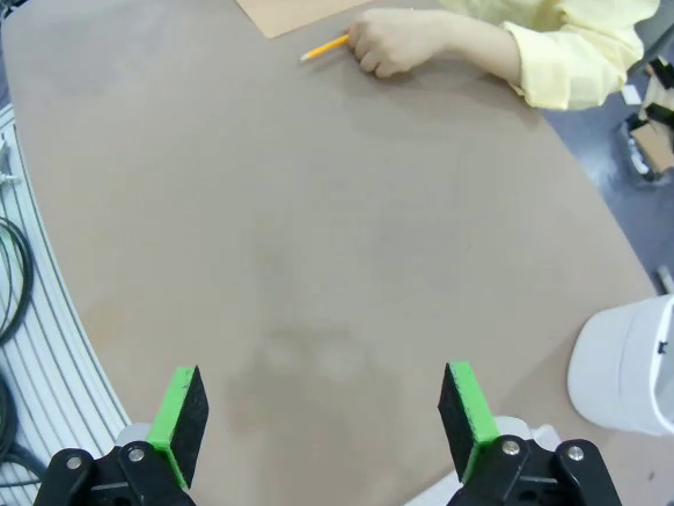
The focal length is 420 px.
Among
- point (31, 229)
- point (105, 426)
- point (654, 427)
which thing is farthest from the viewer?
point (31, 229)

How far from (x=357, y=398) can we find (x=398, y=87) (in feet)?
1.153

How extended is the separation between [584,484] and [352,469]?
0.335m

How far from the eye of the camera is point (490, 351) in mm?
404

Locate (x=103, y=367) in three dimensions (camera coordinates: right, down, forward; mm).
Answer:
(-236, 116, 370)

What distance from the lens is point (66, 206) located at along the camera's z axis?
0.407 m

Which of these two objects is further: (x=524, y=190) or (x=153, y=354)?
(x=524, y=190)

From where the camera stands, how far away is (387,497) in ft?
1.185

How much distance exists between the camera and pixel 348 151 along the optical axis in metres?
0.446

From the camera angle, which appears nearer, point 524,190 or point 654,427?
point 654,427

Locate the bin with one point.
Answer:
[643, 363]

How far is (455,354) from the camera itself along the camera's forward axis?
0.401 meters

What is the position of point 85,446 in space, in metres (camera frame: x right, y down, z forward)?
(-0.350, 0.269, 0.468)

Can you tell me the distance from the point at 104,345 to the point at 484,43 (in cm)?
52.8

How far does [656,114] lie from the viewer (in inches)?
62.44

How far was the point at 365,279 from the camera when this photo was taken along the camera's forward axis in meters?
0.413

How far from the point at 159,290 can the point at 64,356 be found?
25.4 centimetres

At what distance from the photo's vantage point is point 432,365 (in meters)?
0.397
